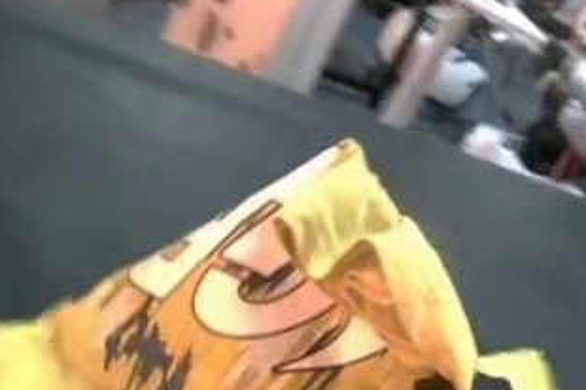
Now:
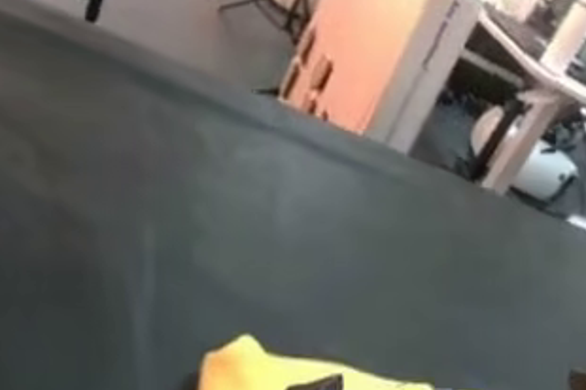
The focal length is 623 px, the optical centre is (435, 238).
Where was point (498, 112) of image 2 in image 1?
[405, 16]
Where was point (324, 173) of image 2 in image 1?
[245, 131]
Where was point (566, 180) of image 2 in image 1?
[475, 87]
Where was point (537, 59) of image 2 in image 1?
out of view
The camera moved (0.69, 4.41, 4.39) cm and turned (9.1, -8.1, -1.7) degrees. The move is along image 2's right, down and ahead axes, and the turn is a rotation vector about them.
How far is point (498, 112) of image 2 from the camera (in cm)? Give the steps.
Match in image 1: (405, 16)
Lens distortion: small
Without the rotation = (405, 16) rotated by (-9.1, 8.1, 1.7) degrees = (498, 122)
Parallax in y = 122 - 112 = 10 px
Pixels from centre = 122 - 238 = -116 px
Depth = (focal length * move down - pixels from centre * move ahead) / parallax = (623 * 4.41 - (-116) * 4.39) / 10 = (2747.43 - (-509.24)) / 10 = 3256.67 / 10 = 325.7 cm
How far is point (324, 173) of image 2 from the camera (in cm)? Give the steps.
Match in image 1: (245, 131)
Lens distortion: small
Without the rotation = (245, 131) rotated by (-9.1, 8.1, 1.7) degrees = (342, 229)
Parallax in y = 229 - 173 = 56 px
Pixels from centre = 229 - 238 = -9 px
Depth = (focal length * move down - pixels from centre * move ahead) / parallax = (623 * 4.41 - (-9) * 4.39) / 56 = (2747.43 - (-39.51)) / 56 = 2786.94 / 56 = 49.8 cm
